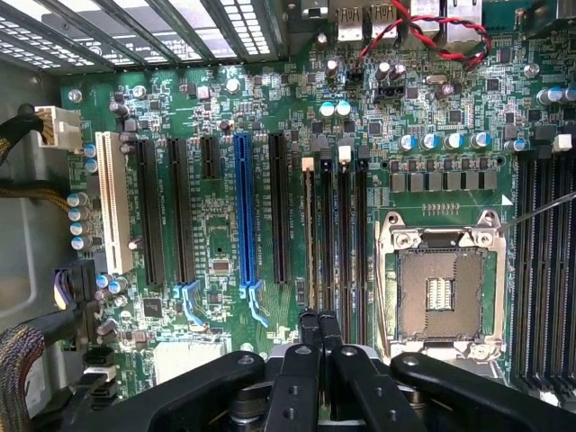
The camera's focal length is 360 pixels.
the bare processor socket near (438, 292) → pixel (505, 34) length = 15.3 centimetres
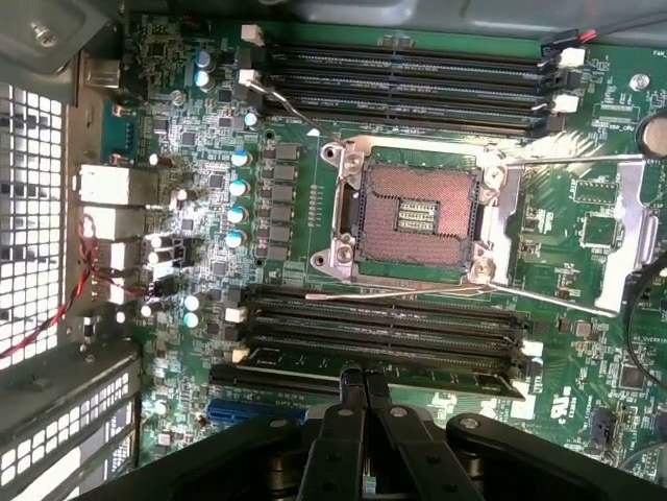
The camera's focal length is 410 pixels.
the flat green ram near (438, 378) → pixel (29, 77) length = 22.0 centimetres
